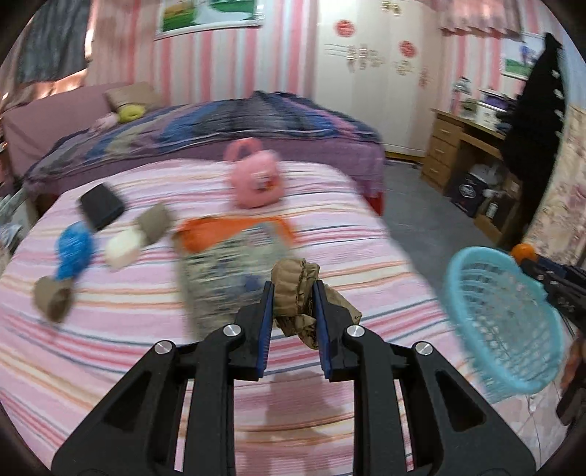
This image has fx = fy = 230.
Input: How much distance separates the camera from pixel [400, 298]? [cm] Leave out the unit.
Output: 20.6
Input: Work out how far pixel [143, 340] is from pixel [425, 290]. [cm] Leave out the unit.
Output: 29.2
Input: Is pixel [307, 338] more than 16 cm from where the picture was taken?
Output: no
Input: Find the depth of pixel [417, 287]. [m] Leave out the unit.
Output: 0.219
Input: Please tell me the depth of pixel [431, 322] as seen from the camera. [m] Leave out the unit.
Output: 0.178
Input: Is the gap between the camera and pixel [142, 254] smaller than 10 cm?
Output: no
